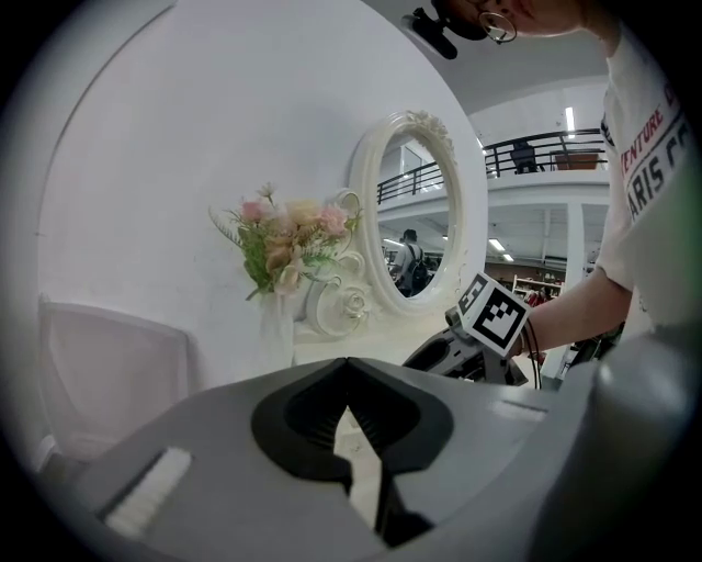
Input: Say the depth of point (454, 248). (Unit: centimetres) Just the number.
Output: 60.3
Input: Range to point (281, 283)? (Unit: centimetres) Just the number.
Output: 17.7
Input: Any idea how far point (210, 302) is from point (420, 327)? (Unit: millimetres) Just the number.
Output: 577
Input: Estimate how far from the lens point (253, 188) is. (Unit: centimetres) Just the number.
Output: 25.8
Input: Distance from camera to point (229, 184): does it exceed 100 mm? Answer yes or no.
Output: Yes
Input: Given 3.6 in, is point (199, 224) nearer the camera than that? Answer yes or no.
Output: No
